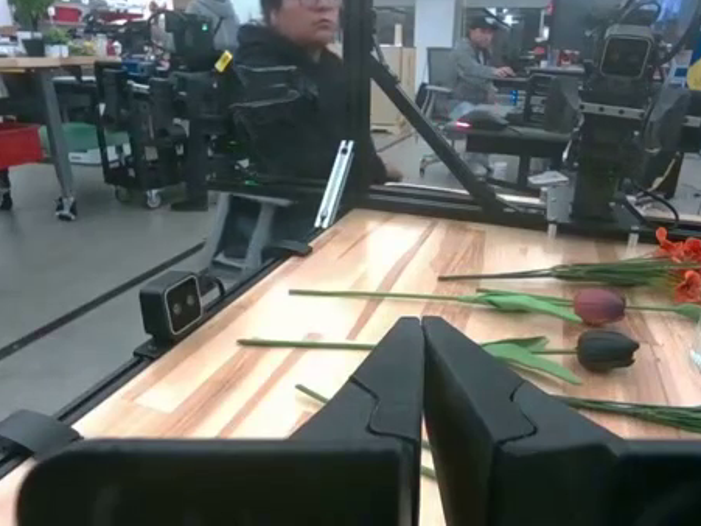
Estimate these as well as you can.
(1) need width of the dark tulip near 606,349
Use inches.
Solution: 1.7 inches.
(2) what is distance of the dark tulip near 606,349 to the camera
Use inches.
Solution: 15.9 inches.
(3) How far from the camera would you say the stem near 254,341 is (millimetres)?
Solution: 444 millimetres.
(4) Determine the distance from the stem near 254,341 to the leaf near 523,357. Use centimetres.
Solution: 22.9 centimetres.
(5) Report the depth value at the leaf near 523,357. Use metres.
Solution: 0.415 metres.
